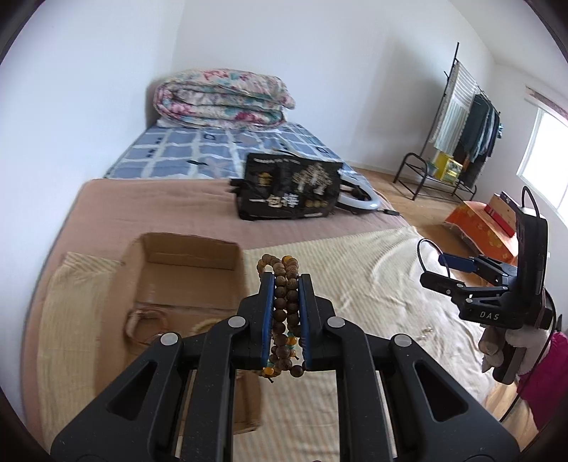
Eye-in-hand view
Query: Estimate the distance that separates the clothes rack seen at (462, 135) and point (345, 65). Answer in meters.
Result: 1.4 m
Query: Estimate how far point (240, 274) lies from the open cardboard box seen at (188, 270) in the physical scene. Answer in meters.
Result: 0.1 m
Query: The clothes rack seen at (462, 135) — depth, in meters?
Result: 1.6 m
